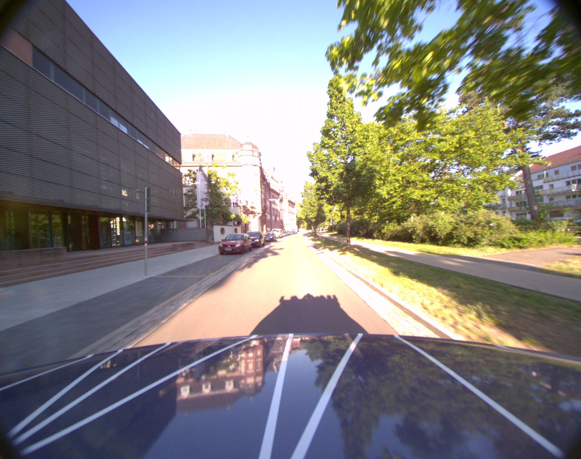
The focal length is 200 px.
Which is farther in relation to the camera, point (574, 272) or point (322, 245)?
point (322, 245)

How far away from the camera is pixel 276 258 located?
1181 cm

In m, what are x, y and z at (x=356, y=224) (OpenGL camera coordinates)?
(8.55, 0.93, -26.95)

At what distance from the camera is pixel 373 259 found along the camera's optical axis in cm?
984

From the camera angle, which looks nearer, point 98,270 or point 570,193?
point 98,270

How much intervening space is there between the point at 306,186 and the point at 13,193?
30.3 metres

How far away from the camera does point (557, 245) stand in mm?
8491

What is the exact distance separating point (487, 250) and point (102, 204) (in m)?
22.8

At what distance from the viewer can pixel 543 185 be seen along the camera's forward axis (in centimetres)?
4319

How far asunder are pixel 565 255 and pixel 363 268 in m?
7.25

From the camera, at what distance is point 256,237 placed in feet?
62.8

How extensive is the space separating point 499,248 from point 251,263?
454 inches

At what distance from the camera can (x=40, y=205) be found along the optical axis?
31.8 ft

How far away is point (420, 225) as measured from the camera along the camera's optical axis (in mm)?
13176

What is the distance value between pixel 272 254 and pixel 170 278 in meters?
7.27

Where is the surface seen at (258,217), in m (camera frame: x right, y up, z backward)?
(-6.89, 2.88, -41.81)

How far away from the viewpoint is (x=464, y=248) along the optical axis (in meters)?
10.7

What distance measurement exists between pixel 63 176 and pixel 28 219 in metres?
3.06

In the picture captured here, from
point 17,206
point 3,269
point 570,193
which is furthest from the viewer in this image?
point 570,193

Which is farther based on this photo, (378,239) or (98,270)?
(378,239)

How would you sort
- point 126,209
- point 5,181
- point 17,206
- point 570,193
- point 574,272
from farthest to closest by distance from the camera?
point 570,193
point 126,209
point 17,206
point 5,181
point 574,272

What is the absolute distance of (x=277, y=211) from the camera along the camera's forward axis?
244 feet

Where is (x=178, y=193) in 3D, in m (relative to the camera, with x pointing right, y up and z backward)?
(-14.60, 4.97, -26.24)
